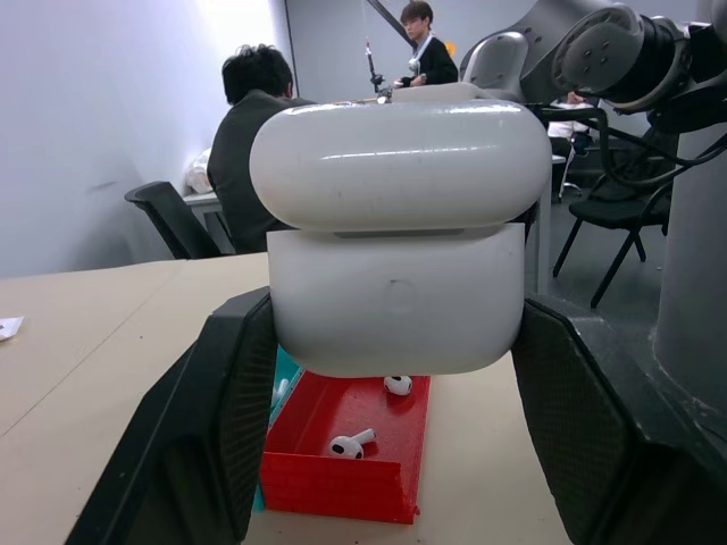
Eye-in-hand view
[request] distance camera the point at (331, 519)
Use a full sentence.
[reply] The point at (331, 519) lies at roughly 0.233 m from the camera.
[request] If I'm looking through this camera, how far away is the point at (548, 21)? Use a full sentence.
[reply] The distance between the lens and the point at (548, 21) is 0.283 m.
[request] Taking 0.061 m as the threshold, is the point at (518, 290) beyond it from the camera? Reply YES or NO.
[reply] YES
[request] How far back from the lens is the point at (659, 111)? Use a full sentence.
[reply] The point at (659, 111) has a depth from the camera of 0.305 m.
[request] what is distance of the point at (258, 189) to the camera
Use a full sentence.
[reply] Looking through the camera, the point at (258, 189) is about 0.082 m away.
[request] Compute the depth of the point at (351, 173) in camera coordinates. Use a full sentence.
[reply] The camera sees the point at (351, 173) at a depth of 0.076 m.
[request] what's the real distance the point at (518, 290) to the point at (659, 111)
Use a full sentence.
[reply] The point at (659, 111) lies at a distance from the point at (518, 290) of about 0.304 m.
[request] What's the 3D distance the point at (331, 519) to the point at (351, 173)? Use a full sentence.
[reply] The straight-line distance between the point at (331, 519) and the point at (351, 173) is 0.215 m.
